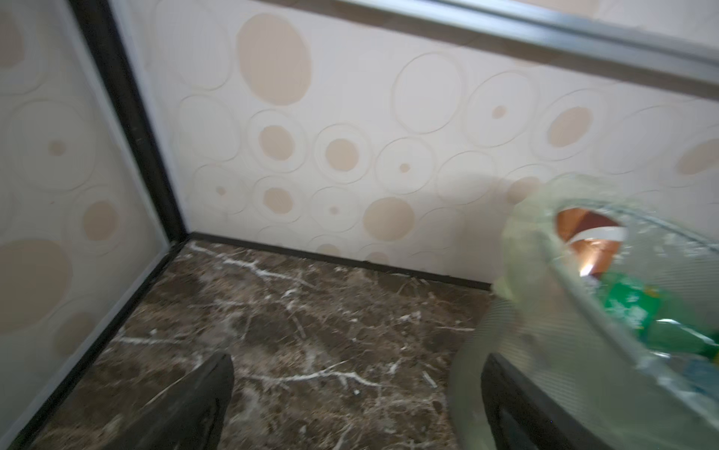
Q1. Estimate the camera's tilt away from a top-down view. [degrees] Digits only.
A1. 50

